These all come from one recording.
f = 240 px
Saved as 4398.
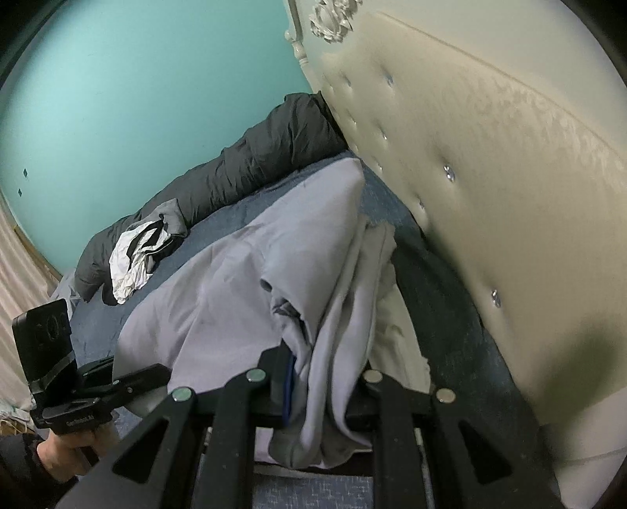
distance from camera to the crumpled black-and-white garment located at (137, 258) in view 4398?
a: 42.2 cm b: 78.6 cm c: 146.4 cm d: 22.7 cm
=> b
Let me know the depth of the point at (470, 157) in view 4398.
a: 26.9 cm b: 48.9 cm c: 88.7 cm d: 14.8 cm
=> d
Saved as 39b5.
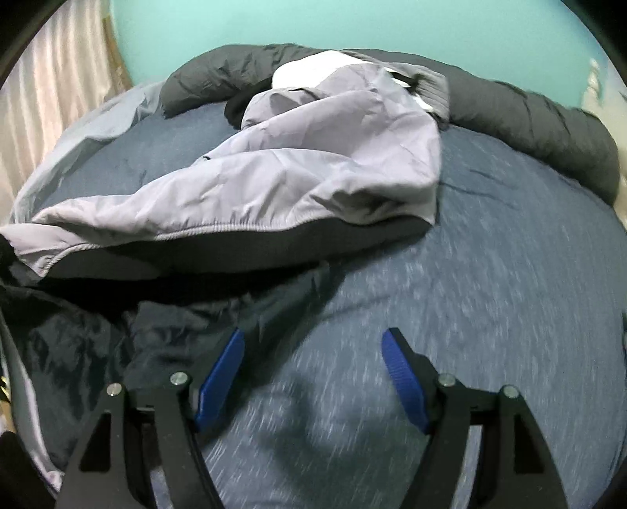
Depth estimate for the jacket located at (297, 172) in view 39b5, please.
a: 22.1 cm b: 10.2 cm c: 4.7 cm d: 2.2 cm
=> a
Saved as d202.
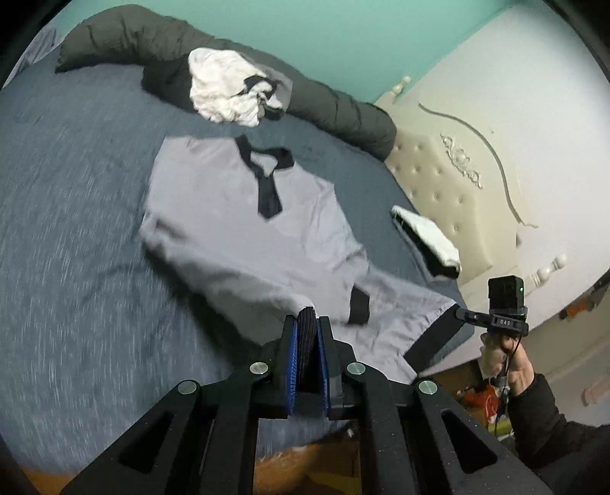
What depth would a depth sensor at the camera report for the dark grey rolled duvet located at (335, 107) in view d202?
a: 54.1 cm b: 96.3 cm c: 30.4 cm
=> b
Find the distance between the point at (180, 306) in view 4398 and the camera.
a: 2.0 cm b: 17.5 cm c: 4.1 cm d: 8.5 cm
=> b
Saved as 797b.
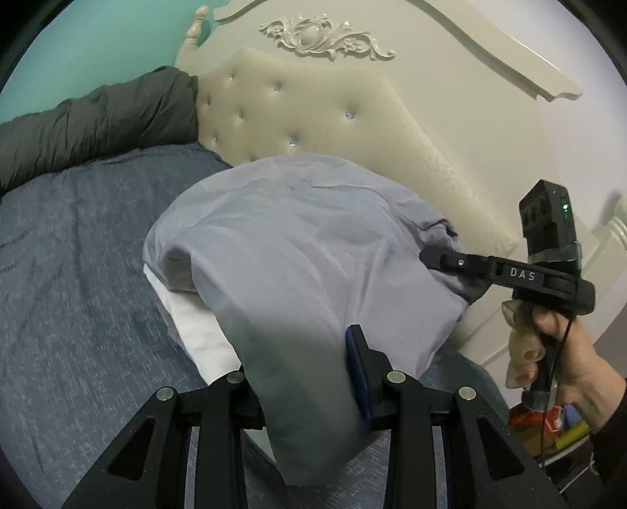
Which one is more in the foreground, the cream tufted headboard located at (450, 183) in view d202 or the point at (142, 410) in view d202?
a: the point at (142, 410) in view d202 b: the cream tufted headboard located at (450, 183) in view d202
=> a
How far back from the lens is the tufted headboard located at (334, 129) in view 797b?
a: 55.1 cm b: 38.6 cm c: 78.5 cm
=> b
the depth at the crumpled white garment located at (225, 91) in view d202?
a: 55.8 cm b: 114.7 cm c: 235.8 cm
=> a
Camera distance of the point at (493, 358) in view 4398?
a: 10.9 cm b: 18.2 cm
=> b
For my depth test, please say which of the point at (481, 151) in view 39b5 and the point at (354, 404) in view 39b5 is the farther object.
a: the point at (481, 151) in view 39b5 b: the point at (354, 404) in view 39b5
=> a
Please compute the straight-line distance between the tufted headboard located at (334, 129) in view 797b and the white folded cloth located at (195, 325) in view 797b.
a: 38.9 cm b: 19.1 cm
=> a
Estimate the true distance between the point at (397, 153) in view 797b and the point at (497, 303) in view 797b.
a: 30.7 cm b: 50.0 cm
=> a
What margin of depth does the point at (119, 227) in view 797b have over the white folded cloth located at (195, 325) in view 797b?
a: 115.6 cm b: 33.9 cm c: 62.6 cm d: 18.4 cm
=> d
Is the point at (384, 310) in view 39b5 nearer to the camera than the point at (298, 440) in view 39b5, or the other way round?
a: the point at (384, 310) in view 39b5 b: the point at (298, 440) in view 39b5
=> b
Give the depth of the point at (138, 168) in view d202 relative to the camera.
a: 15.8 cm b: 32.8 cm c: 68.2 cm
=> b
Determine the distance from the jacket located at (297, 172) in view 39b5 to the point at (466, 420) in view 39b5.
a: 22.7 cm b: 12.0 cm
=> a
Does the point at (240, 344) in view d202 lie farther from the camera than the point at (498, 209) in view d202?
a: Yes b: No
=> b
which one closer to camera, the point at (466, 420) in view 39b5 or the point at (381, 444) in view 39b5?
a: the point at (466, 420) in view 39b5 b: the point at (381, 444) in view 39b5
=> a
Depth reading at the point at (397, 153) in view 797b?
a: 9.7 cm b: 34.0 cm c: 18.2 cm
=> b
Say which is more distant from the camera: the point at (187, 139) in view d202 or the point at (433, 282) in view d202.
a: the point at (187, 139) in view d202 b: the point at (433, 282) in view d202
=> b
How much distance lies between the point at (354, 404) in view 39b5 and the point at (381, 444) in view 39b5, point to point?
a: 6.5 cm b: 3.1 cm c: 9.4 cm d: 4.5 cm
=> d
